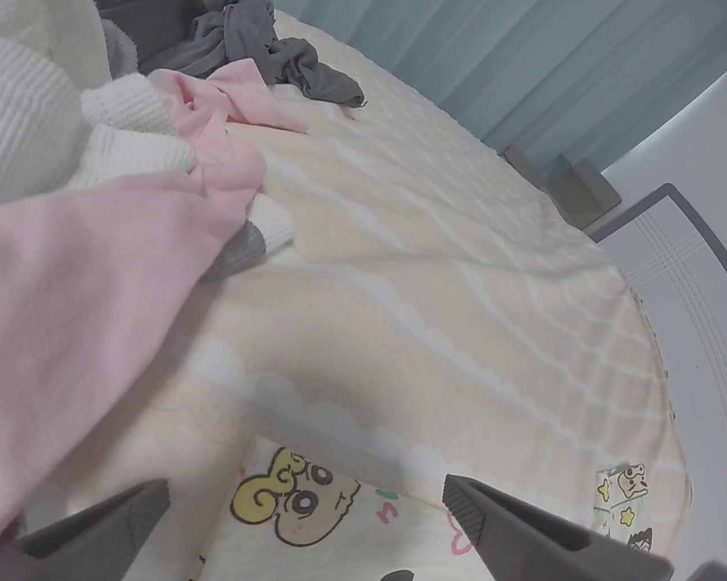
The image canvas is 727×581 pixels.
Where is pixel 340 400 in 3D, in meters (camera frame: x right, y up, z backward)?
(-0.009, -0.048, -0.122)

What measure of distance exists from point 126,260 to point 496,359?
0.24 m

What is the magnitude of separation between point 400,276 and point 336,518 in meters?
0.14

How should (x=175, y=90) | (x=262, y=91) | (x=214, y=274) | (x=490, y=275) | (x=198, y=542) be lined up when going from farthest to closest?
(x=490, y=275) > (x=262, y=91) > (x=175, y=90) > (x=214, y=274) > (x=198, y=542)

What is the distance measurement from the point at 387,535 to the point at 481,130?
1.35 metres

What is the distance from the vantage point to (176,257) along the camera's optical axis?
0.234 ft

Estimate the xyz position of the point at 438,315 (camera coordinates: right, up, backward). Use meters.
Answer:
(0.051, -0.016, -0.201)

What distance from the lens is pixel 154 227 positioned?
0.219ft

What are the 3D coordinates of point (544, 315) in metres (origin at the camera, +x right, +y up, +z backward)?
(0.222, -0.024, -0.338)

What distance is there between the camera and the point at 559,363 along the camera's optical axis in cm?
30.8

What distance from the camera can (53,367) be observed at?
0.121 feet

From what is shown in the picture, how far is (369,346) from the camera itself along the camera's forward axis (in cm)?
14.9

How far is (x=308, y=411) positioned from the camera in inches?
4.37

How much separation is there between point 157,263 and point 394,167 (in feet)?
0.93

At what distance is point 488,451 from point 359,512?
11.4 cm

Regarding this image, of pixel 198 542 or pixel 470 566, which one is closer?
pixel 198 542

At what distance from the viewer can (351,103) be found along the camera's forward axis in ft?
1.05

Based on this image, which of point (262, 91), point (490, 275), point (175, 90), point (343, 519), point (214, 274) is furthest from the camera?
point (490, 275)

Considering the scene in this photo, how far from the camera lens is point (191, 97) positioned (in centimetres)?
16.4

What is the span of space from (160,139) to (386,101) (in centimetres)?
48.2

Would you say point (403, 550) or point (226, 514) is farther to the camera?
point (403, 550)

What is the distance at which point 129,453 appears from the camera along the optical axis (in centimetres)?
6.5
